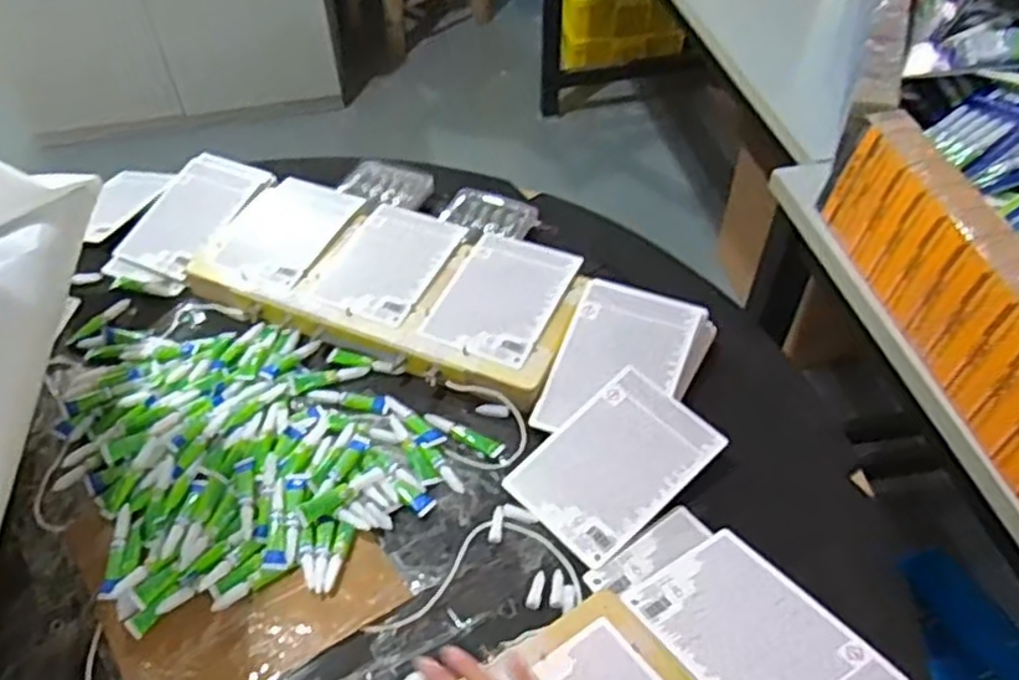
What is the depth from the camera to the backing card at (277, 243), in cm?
92.1
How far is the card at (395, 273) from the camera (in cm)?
85.4
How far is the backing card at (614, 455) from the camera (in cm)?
69.7
